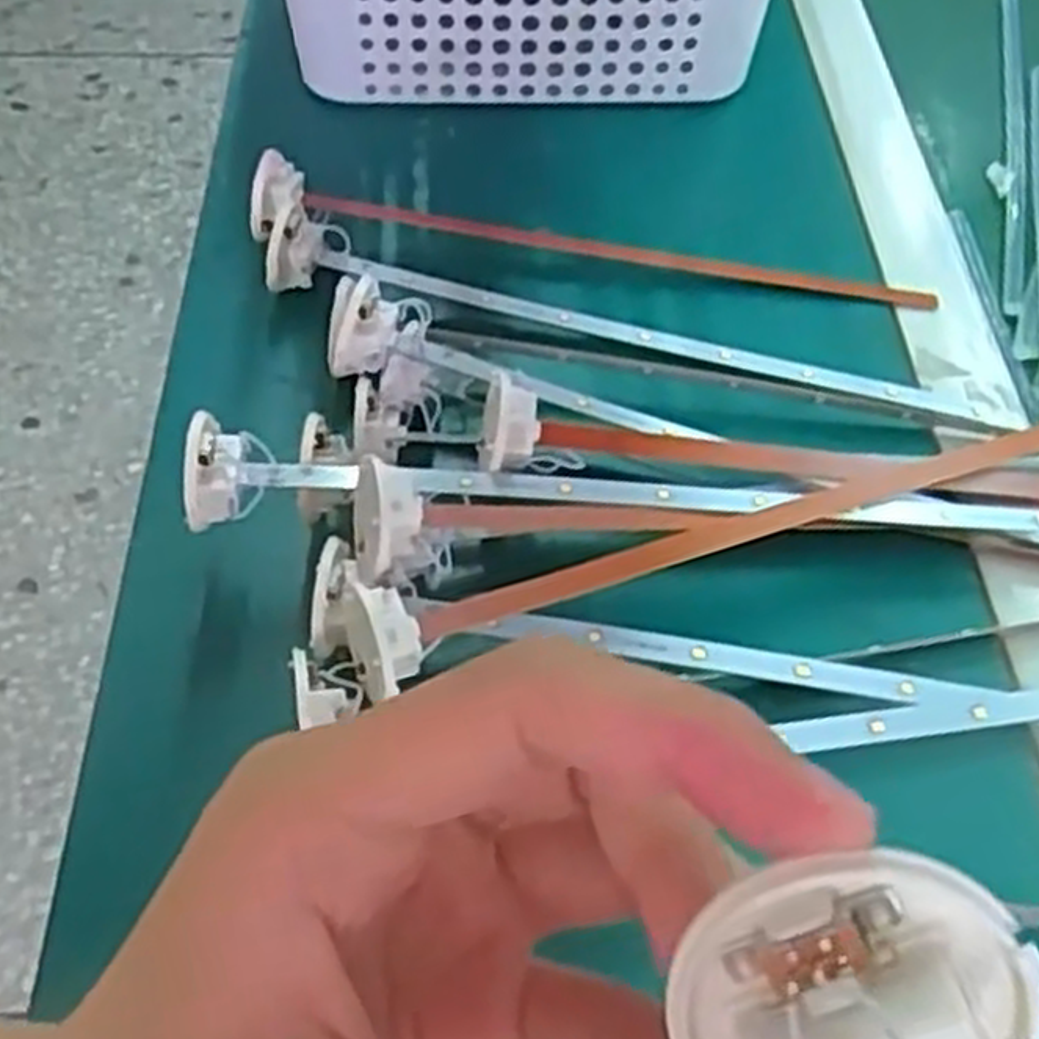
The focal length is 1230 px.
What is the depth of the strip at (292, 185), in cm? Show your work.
Edges: (251, 219), (931, 293)
True size: about 28.8 cm
Size in pixels = sqrt((931 - 251)^2 + (293 - 219)^2) = 684 px
Distance from the camera = focal length * true size / size in pixels = 1230 * 28.8 / 684 = 51.8 cm
